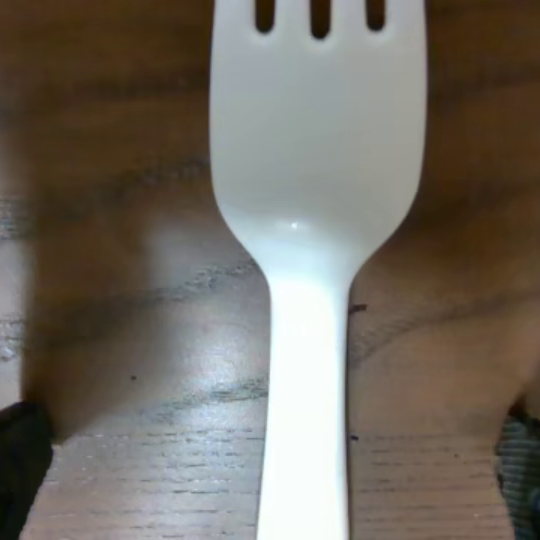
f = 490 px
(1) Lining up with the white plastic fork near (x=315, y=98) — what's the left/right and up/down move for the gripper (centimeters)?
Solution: Right: 0.6 cm; up: 6.6 cm.
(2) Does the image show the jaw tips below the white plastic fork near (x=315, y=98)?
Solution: Yes.
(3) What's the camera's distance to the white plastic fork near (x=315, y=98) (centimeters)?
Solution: 5.6 cm.
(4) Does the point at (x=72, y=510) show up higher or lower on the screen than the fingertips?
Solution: Lower.
